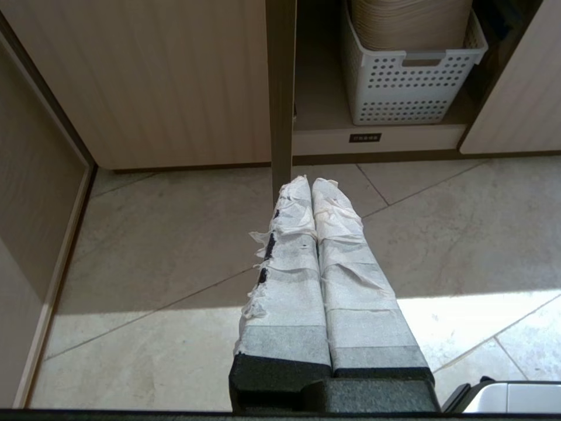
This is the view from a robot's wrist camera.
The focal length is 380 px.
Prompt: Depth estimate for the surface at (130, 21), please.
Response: ~0.584 m

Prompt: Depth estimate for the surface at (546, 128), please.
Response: ~0.852 m

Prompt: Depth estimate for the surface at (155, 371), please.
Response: ~0.684 m

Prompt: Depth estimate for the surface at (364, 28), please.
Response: ~0.757 m

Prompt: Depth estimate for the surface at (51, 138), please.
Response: ~0.764 m

